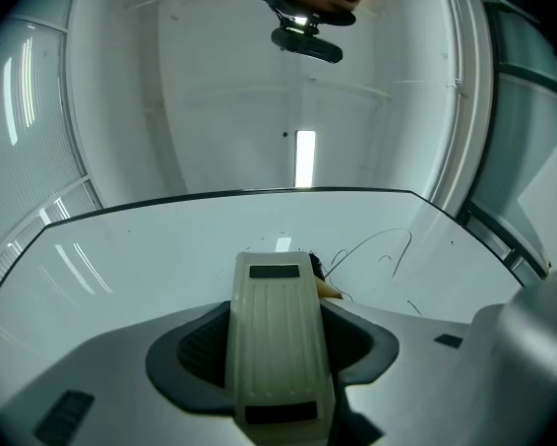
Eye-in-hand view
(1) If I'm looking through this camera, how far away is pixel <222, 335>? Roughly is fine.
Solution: 3in
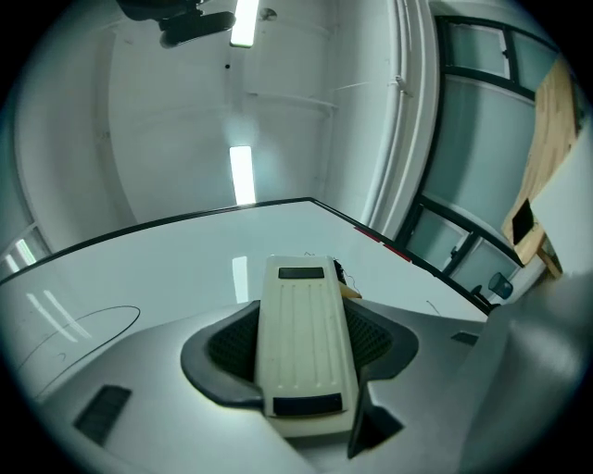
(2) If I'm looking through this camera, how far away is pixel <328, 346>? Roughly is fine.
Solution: 3in
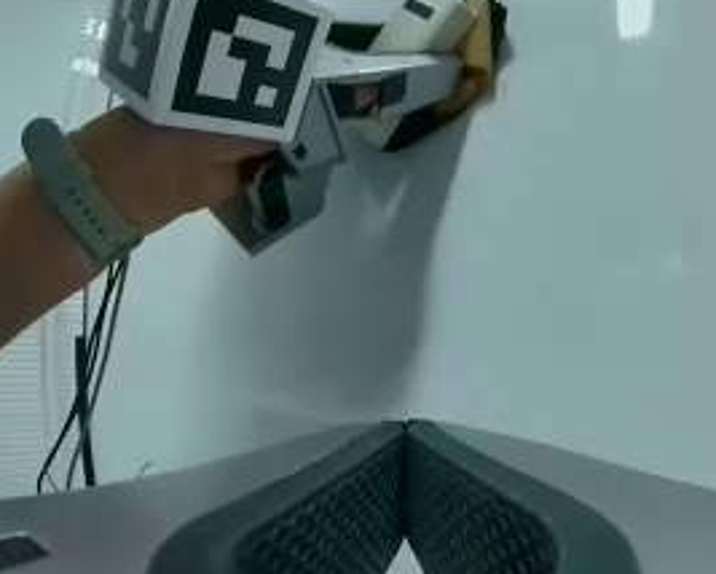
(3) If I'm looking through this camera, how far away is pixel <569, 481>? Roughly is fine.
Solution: 3in
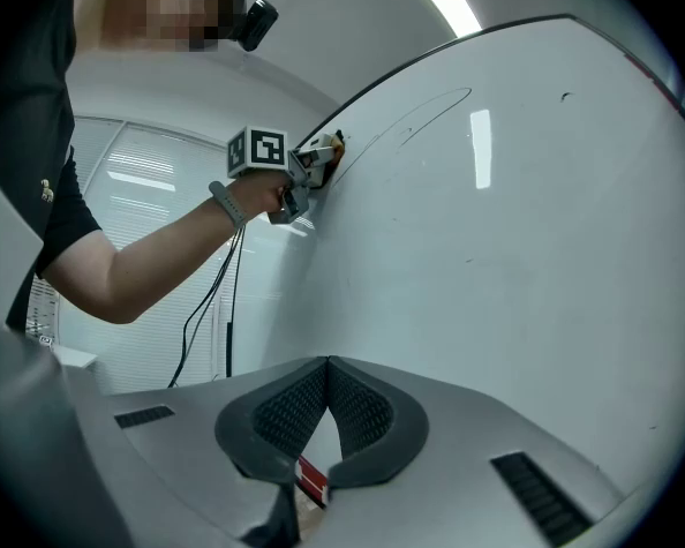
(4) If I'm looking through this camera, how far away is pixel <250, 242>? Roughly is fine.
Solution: 24in
